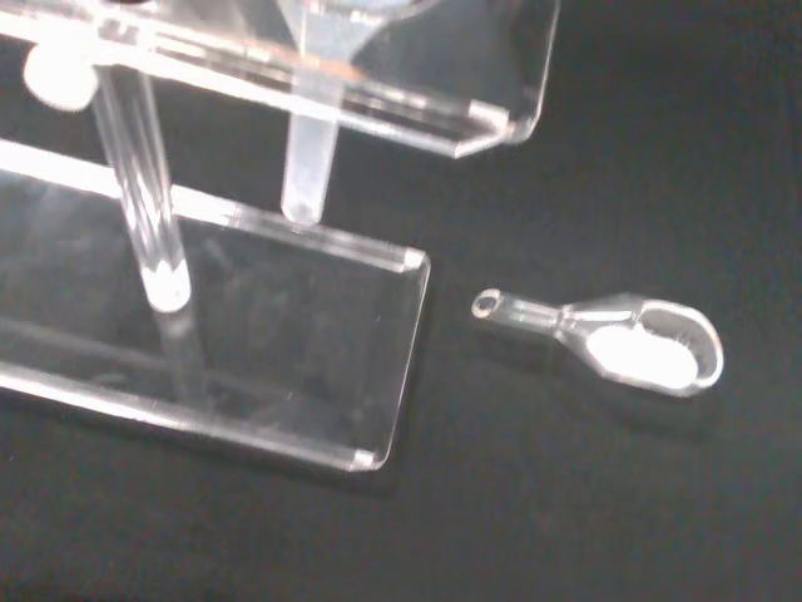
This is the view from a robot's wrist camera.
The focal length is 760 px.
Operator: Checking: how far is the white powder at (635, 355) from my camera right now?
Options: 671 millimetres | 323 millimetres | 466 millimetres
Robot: 323 millimetres
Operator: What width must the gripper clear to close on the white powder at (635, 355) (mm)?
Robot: 21 millimetres
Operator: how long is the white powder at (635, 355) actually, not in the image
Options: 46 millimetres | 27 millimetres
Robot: 46 millimetres
